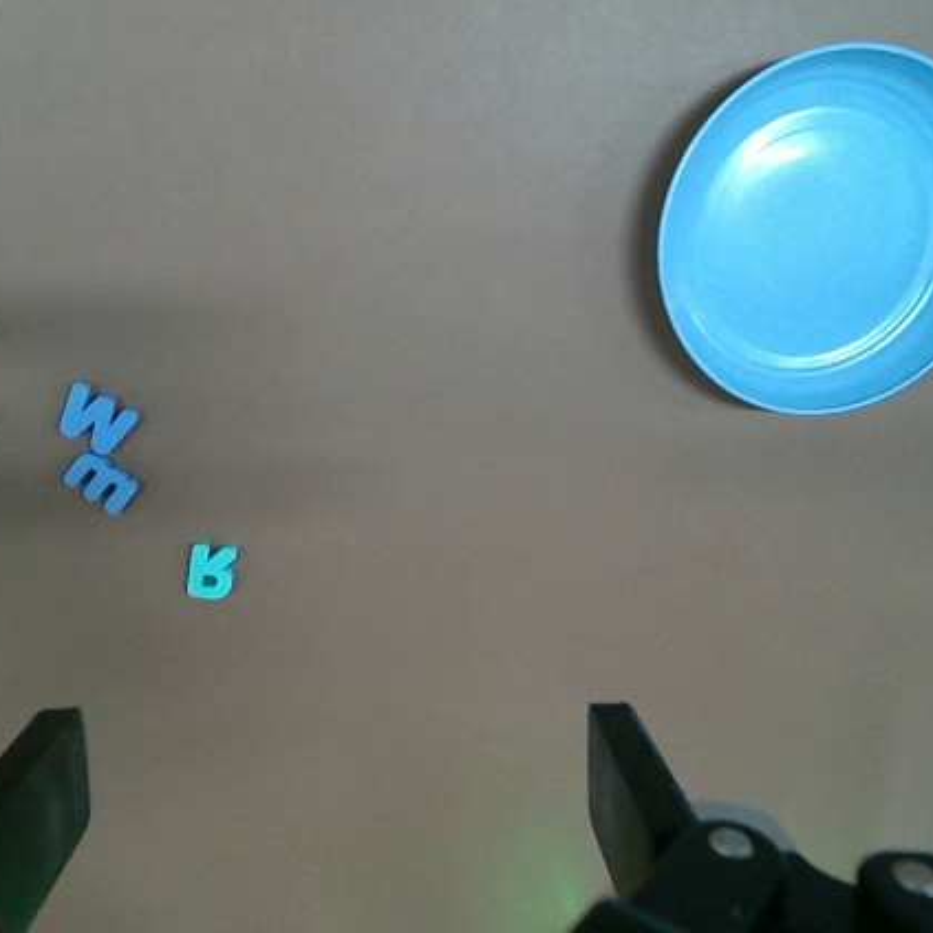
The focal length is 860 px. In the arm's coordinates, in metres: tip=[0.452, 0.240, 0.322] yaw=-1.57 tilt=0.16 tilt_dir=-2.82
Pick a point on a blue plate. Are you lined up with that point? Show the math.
Blue plate: pixel (839, 204)
Spot straight below the gripper: (338, 358)
Offset right in the image ≈ 0.278 m
Offset up in the image ≈ 0.082 m
Image right, in the arm's axes = (cos(yaw), sin(yaw)) = (cos(-1.57), sin(-1.57)) = (0.001, -1.000)
Image up, in the arm's axes = (-sin(yaw), cos(yaw)) = (1.000, 0.001)
Move = offset right · image right + offset up · image up = 0.278 · (0.001, -1.000) + 0.082 · (1.000, 0.001) = (0.082, -0.278) m
Target = tip + move = (0.452, 0.240) + (0.082, -0.278) = (0.534, -0.038) m
Length of the move = √(0.082² + (-0.278)²) = 0.290 m
Lined up (within 0.02 m)? 0.290 ≥ 0.02, so no
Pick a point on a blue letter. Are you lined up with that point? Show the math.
Blue letter: pixel (84, 413)
Spot straight below the gripper: (338, 358)
Offset right in the image ≈ -0.141 m
Offset up in the image ≈ -0.026 m
Image right, in the arm's axes = (cos(yaw), sin(yaw)) = (cos(-1.57), sin(-1.57)) = (0.001, -1.000)
Image up, in the arm's axes = (-sin(yaw), cos(yaw)) = (1.000, 0.001)
Move = offset right · image right + offset up · image up = -0.141 · (0.001, -1.000) + (-0.026) · (1.000, 0.001) = (-0.026, 0.141) m
Target = tip + move = (0.452, 0.240) + (-0.026, 0.141) = (0.426, 0.381) m
Length of the move = √((-0.026)² + 0.141²) = 0.143 m
Lined up (within 0.02 m)? 0.143 ≥ 0.02, so no
